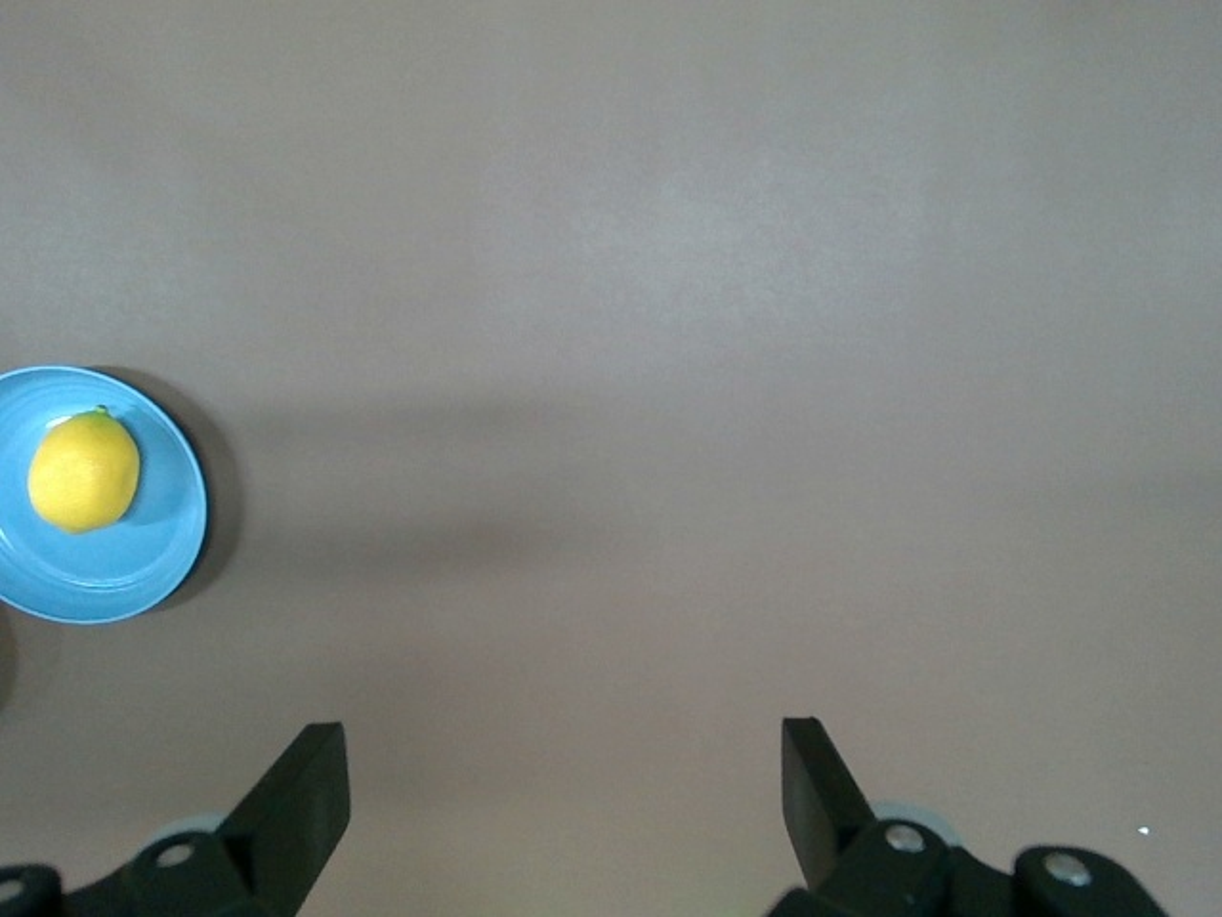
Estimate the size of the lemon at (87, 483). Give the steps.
True size ≈ 7.8 cm
Edge pixels: (58, 424), (108, 524)
Size in pixels = sqrt((108 - 58)^2 + (524 - 424)^2) = 112 px
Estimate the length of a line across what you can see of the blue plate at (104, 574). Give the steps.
True size ≈ 19.1 cm
Edge pixels: (104, 375), (104, 621)
Size in pixels = 621 - 375 = 246 px
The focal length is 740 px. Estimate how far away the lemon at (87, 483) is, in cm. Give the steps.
Distance = focal length * true size / size in pixels = 740 * 7.8 / 112 = 51.5 cm
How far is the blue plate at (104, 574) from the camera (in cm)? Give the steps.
Distance = focal length * true size / size in pixels = 740 * 19.1 / 246 = 57.5 cm
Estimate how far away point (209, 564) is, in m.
0.589
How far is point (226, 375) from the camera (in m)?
0.561
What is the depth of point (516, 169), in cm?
53.8
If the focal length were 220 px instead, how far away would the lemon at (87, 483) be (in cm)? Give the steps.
Distance = focal length * true size / size in pixels = 220 * 7.8 / 112 = 15.3 cm
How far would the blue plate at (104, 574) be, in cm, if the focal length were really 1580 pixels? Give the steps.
Distance = focal length * true size / size in pixels = 1580 * 19.1 / 246 = 122.7 cm
